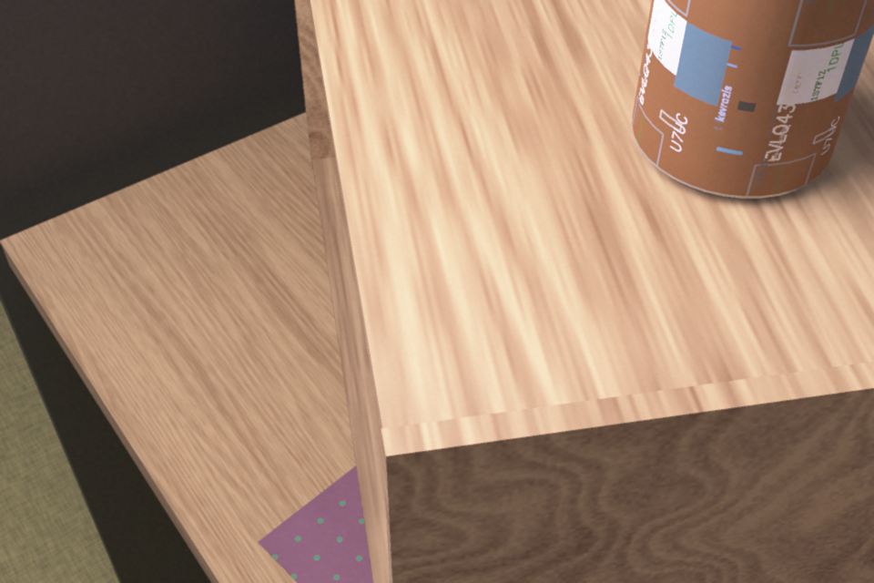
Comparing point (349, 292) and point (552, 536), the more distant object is point (349, 292).
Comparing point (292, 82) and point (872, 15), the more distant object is point (292, 82).
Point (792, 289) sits 364 mm from the camera.
